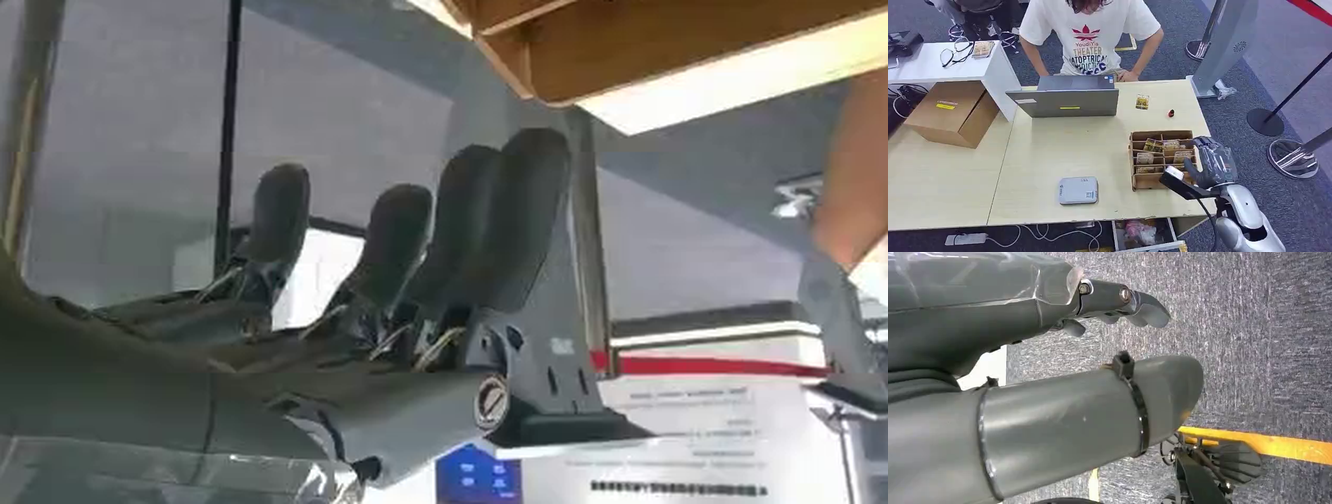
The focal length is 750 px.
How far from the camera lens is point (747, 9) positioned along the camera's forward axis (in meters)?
0.193

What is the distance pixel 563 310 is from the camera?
1.379m

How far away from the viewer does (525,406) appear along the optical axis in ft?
3.921

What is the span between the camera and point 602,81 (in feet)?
0.709

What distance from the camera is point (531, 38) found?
0.233 meters

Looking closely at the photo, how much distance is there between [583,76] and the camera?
0.220 meters
